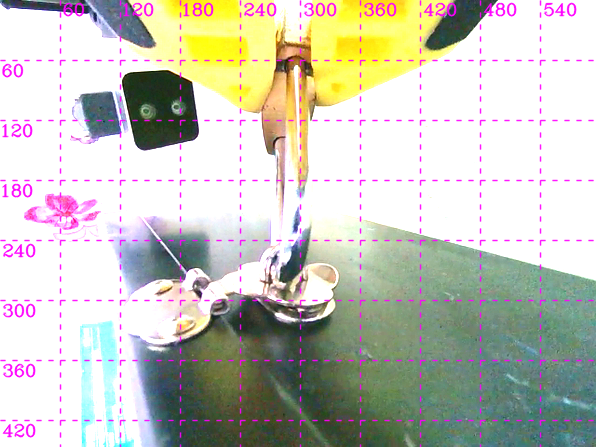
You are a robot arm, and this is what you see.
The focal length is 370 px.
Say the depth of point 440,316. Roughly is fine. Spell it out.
Seven centimetres.
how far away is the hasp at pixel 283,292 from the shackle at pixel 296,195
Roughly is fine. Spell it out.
Two centimetres.
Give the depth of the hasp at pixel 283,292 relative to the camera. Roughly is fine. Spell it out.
Seven centimetres.
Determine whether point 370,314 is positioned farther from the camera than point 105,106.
No.
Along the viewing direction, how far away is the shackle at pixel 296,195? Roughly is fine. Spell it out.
Seven centimetres.
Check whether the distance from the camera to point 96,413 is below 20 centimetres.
No.
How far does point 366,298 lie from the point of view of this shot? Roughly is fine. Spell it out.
Eight centimetres.
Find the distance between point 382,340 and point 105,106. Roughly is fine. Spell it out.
Nineteen centimetres.
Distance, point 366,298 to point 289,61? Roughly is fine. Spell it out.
Five centimetres.
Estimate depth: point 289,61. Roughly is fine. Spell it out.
Eight centimetres.
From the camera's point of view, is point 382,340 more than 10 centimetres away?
No.
